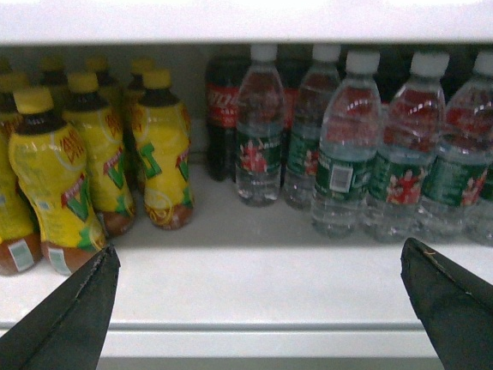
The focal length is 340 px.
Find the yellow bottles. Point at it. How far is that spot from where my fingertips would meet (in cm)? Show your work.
Where the fingertips would meet: pixel (256, 261), depth ≈ 10.0 cm
Yellow bottles: pixel (55, 167), depth ≈ 31.3 cm
Ahead = object depth − fingertip depth = 31.3 − 10.0 = 21.3 cm
Right of the fingertips ≈ -16.6 cm
Down from the fingertips ≈ -3.8 cm
Distance = √(ahead² + right² + down²) = √(21.3² + (-16.6)² + (-3.8)²) = 27.3 cm
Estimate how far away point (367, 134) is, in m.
0.373
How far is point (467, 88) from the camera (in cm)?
35.7
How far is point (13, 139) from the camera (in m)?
0.308
